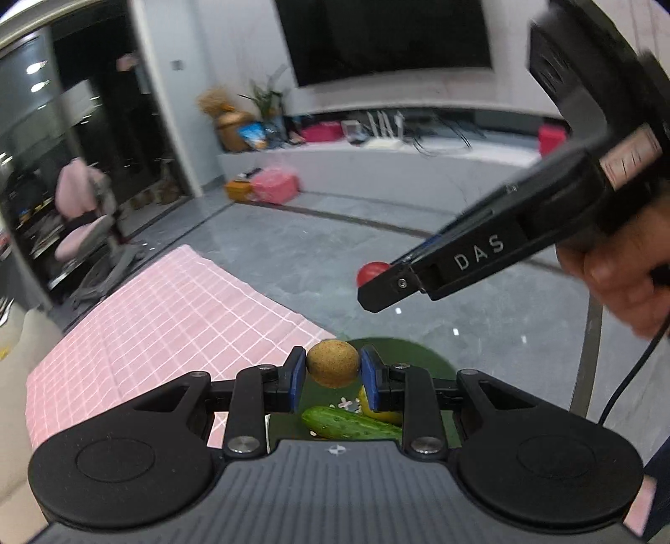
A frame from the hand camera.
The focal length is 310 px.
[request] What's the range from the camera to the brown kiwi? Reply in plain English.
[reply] It's roughly 13.3 centimeters from the lens.
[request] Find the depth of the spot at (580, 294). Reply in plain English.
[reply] Around 84.4 centimeters.
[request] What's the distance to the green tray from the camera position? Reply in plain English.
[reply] Approximately 30.4 centimeters.
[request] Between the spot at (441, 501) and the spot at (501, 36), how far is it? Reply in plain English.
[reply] About 150.2 centimeters, straight-line.
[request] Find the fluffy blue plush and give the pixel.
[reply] I can't spot any fluffy blue plush.
